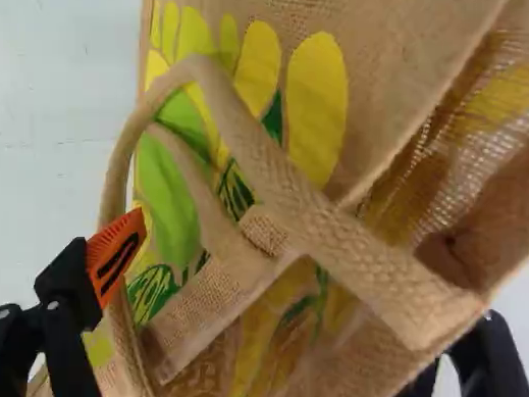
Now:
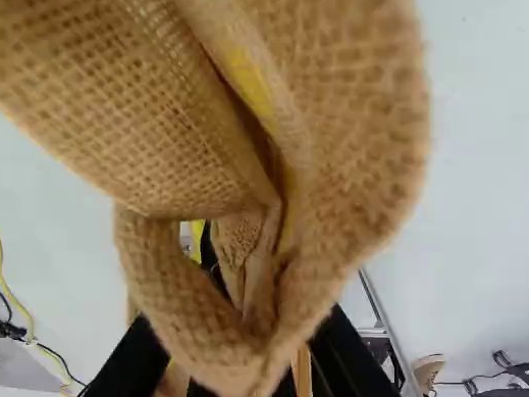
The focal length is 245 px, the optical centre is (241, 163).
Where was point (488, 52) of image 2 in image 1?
out of view
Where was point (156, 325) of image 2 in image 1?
moved
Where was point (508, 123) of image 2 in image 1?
out of view
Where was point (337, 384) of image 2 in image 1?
on the gripper
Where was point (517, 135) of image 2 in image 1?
out of view
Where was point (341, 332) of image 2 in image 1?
on the gripper
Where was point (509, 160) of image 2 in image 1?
out of view
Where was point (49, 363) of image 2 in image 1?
out of view
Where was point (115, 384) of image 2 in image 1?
on the gripper
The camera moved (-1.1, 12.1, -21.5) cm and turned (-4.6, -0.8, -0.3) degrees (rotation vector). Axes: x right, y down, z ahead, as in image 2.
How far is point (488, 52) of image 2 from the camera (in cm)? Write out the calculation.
In image 1: out of view, so can't triangulate
Estimated depth ≈ 50.3 cm
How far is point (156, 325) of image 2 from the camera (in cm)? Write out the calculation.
In image 1: it moved, so can't triangulate
Estimated depth ≈ 9.8 cm
